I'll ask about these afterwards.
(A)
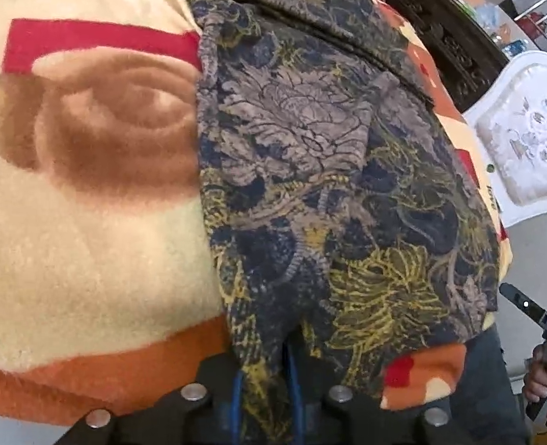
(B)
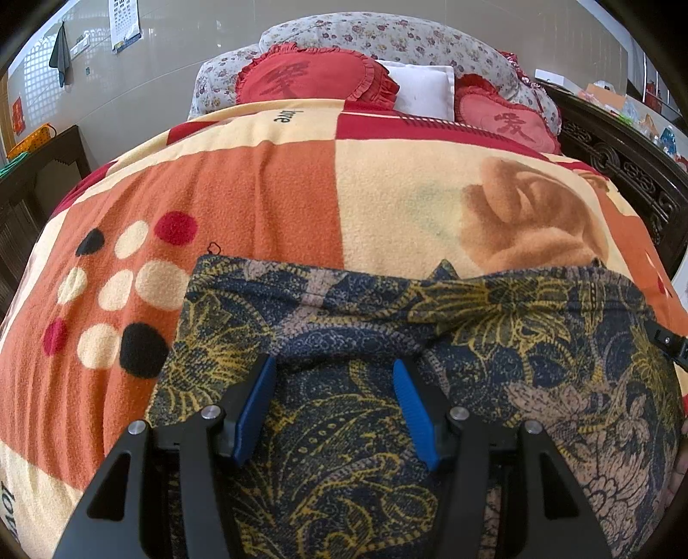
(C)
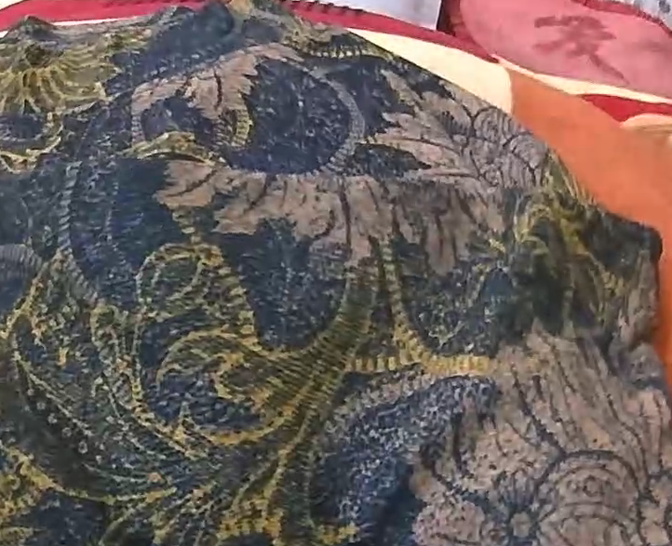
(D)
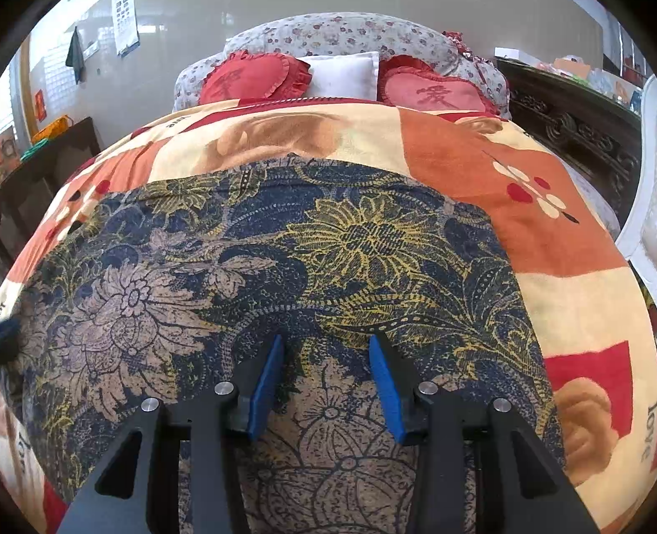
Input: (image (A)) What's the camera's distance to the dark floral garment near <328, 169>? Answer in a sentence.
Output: I'd estimate 17.2 cm.
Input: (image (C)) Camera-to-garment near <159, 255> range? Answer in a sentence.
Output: The depth is 13.9 cm.
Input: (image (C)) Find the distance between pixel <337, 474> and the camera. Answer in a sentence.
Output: I'd say 11.1 cm.
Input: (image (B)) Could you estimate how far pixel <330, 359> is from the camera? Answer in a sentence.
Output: It's about 10.9 cm away.
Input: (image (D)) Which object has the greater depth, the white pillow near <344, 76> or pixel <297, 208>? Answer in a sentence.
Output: That would be the white pillow near <344, 76>.
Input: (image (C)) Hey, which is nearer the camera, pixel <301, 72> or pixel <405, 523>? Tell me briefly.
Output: Pixel <405, 523>, by the look of it.
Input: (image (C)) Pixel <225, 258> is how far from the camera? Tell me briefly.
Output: 14.1 cm or so.
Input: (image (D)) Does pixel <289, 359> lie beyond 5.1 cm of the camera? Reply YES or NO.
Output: YES
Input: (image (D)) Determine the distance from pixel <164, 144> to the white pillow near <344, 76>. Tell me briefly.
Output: Estimated: 58.8 cm.
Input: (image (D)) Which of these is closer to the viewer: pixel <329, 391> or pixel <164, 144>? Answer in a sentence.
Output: Pretty sure it's pixel <329, 391>.
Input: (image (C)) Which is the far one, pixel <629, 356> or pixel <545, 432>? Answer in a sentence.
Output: I'd go with pixel <629, 356>.
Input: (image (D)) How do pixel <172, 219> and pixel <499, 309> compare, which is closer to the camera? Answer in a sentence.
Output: Pixel <499, 309> is closer to the camera.
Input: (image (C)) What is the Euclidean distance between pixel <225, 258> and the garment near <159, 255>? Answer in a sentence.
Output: I get 1.7 cm.
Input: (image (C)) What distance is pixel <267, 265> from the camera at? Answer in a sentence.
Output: That's 14.1 cm.
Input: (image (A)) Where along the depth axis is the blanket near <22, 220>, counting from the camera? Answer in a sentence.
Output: I'd say 8.1 cm.
